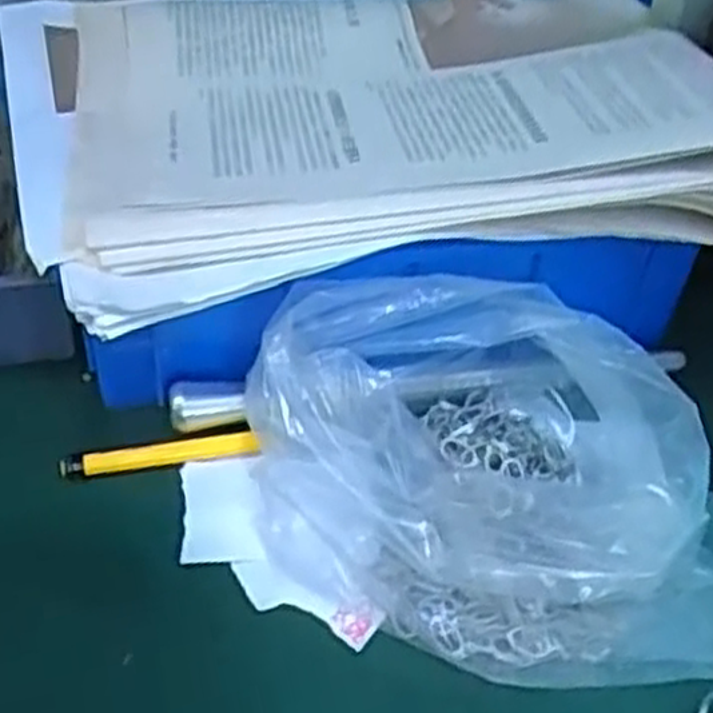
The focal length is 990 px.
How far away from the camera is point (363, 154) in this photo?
391 mm

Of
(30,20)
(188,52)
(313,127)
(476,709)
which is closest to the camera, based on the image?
(476,709)

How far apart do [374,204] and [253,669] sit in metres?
0.175

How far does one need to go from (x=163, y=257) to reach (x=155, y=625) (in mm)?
136

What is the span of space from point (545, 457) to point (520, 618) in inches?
2.76

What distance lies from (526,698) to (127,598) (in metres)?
0.151

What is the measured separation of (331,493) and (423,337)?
74 mm

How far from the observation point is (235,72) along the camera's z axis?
450 mm

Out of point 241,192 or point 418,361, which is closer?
point 241,192

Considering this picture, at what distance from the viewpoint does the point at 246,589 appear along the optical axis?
37.6 cm

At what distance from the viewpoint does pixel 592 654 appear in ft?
1.186

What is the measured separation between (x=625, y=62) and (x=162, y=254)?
0.749ft

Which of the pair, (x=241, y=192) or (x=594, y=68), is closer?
(x=241, y=192)

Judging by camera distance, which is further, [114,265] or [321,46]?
[321,46]

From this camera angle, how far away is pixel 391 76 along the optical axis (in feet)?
1.475

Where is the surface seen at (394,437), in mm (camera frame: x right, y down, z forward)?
(15, 31, 382)

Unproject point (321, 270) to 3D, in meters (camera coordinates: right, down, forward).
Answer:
(-0.013, -0.031, 0.363)

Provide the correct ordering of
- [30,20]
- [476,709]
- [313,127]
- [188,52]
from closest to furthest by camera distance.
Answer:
[476,709] < [313,127] < [188,52] < [30,20]

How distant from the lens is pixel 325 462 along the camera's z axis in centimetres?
37.9

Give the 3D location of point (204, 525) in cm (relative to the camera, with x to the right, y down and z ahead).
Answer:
(-6.1, 6.7, 39.8)

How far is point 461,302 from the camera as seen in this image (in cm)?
39.4

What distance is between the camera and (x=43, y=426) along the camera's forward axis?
487 mm

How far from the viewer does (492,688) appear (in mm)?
354
